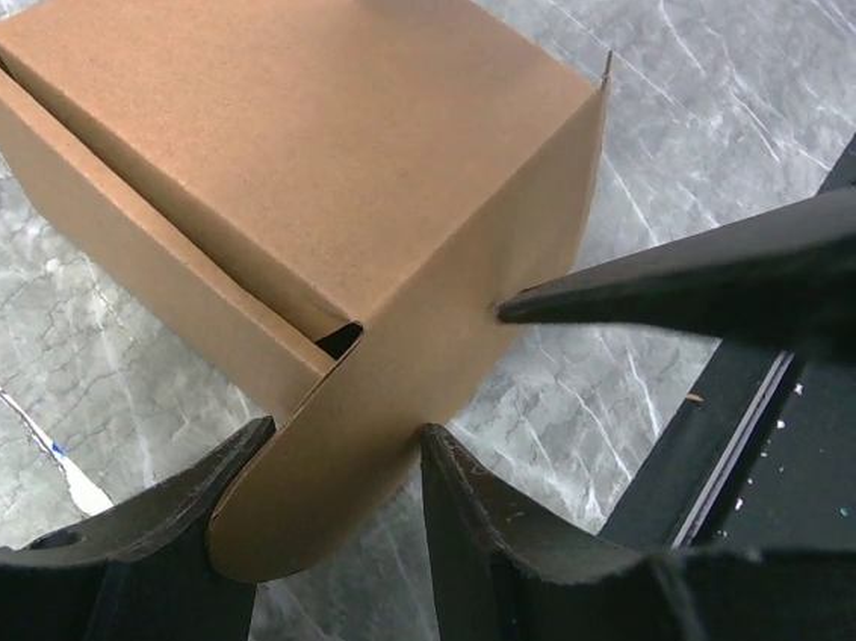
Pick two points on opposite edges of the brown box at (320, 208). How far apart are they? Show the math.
Real size ~ 12.6 cm
Edge pixels: (143, 300), (578, 75)
Size in the image = sqrt((578 - 143)**2 + (300 - 75)**2) = 490 px
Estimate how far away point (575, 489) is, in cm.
19.0
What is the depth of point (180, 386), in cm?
16.8
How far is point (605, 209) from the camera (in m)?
0.237
